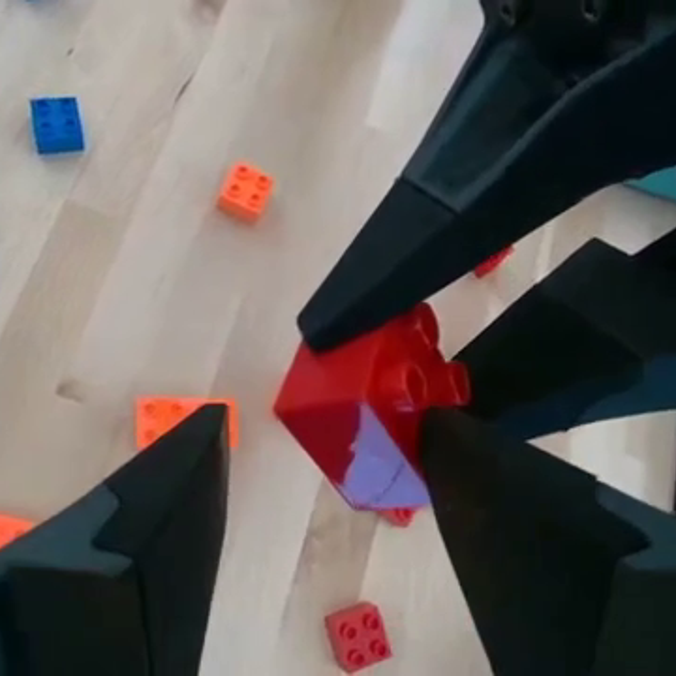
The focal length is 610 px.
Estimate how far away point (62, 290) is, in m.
0.416
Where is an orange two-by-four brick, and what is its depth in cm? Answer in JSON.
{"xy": [246, 190], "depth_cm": 44.9}
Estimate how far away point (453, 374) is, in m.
0.118
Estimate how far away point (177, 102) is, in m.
0.472
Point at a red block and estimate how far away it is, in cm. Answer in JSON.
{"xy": [353, 626], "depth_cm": 38.7}
